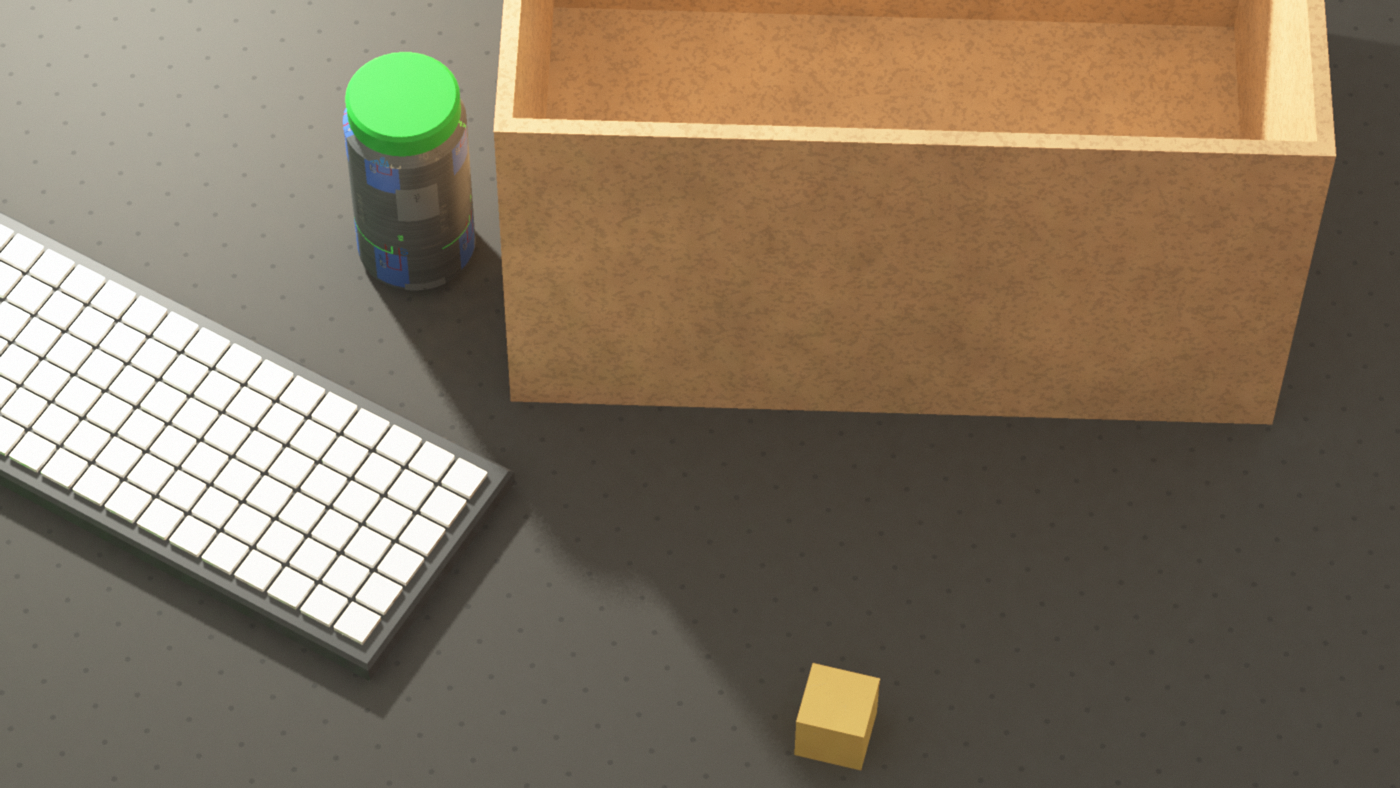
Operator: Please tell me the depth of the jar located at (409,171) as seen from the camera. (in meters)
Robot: 1.86
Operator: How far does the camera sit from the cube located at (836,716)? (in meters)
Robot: 1.77
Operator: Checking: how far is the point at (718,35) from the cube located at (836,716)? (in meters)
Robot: 0.43
